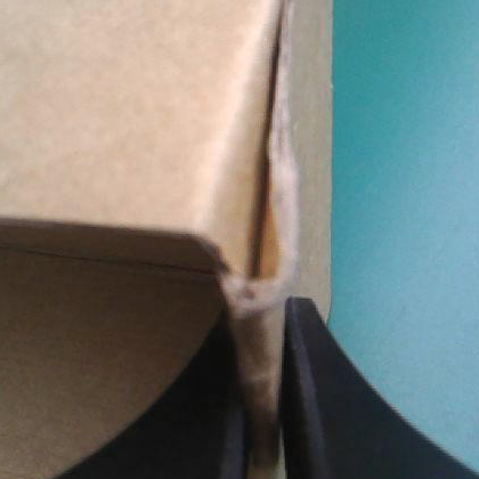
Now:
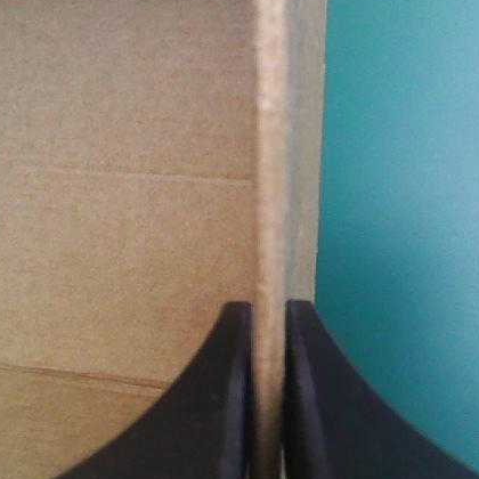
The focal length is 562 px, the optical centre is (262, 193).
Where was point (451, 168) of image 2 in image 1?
out of view
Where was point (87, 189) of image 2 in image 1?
out of view
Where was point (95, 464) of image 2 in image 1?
on the gripper
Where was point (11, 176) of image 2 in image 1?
out of view
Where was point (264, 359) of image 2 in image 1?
moved
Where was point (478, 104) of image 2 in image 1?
out of view
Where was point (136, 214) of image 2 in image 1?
out of view
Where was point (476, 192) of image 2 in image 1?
out of view
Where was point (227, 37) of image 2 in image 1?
out of view
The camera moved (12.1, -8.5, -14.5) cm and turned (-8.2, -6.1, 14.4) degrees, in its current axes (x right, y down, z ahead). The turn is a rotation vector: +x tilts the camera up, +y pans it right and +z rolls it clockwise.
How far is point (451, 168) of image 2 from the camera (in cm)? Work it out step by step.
Match in image 1: out of view, so can't triangulate
Estimated depth ≈ 35.7 cm
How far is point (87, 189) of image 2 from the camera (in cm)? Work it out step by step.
Match in image 1: out of view, so can't triangulate
Estimated depth ≈ 18.2 cm
